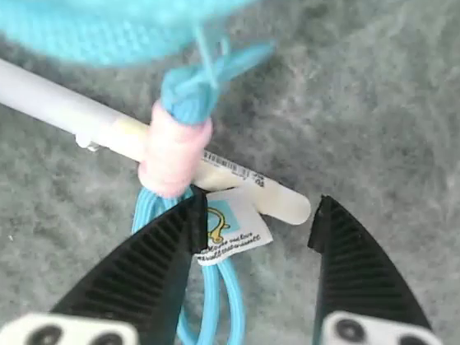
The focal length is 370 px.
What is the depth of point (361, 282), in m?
0.090
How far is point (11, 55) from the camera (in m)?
0.115
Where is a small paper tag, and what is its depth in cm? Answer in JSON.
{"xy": [239, 230], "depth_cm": 12.5}
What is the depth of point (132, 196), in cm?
13.4
